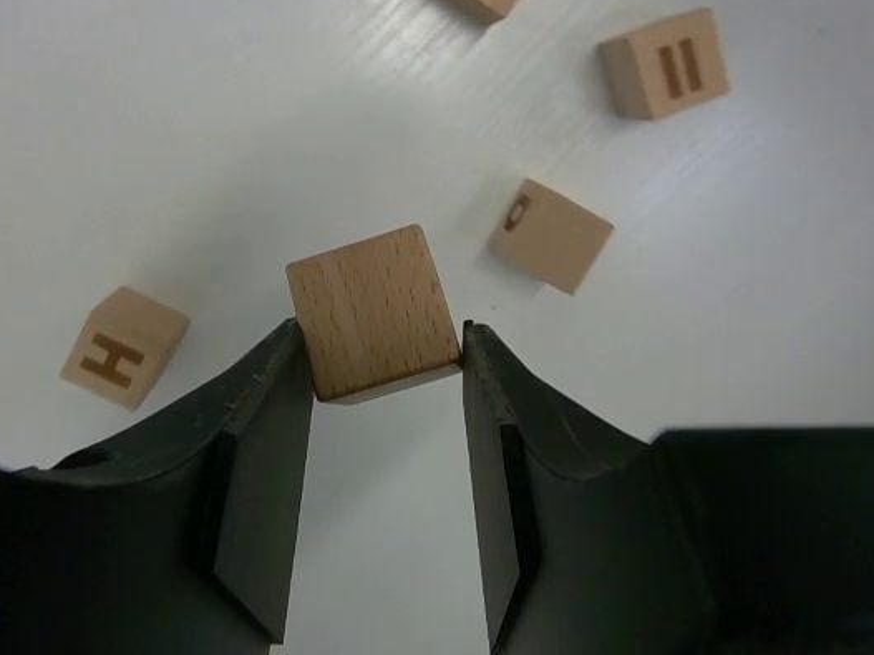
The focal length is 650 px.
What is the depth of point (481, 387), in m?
0.105
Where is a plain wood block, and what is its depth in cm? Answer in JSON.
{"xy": [370, 302], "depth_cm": 13.1}
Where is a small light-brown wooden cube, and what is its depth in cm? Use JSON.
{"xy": [665, 67], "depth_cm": 21.9}
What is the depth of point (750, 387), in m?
0.282
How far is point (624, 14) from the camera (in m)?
0.241
